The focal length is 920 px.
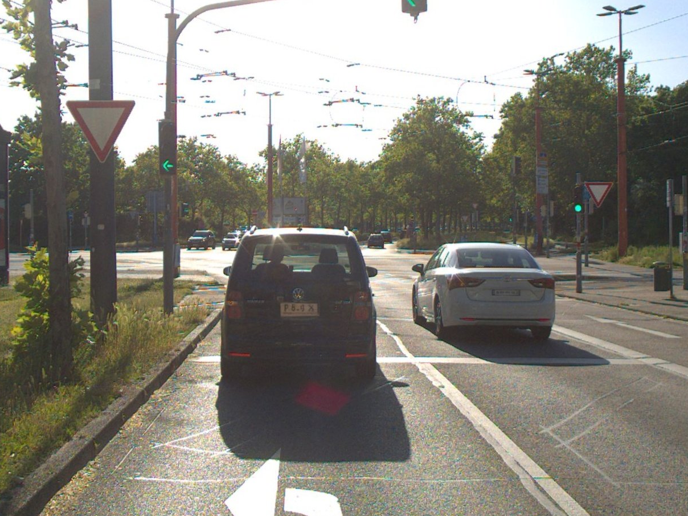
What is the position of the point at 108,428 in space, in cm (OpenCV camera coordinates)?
(-177, 122, 691)

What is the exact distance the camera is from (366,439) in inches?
278

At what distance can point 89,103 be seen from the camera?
11.2 m

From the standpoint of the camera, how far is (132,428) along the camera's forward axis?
7410 millimetres

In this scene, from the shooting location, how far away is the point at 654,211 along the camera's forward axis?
72.7 metres

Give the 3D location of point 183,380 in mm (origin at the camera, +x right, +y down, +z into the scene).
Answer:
(-1733, 1254, 9907)

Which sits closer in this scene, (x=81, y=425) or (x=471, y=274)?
(x=81, y=425)

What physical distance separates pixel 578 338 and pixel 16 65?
31.0 feet

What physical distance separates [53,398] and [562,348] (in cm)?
782

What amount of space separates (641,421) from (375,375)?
2.99 m

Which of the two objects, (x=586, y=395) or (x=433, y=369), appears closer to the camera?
(x=586, y=395)

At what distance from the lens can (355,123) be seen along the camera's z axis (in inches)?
1309

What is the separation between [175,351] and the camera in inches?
443

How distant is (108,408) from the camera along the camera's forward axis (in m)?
7.55

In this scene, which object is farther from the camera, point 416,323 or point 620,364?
point 416,323

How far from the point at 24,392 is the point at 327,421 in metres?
2.56

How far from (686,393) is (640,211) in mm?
71703

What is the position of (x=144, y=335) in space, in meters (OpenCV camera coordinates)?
(-2.35, 0.87, 10.77)

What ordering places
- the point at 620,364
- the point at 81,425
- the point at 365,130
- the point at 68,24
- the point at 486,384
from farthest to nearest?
the point at 365,130
the point at 68,24
the point at 620,364
the point at 486,384
the point at 81,425

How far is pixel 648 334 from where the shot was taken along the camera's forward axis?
1527 cm

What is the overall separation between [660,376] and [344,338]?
391cm

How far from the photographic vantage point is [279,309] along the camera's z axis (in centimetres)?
949

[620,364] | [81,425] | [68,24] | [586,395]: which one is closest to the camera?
[81,425]
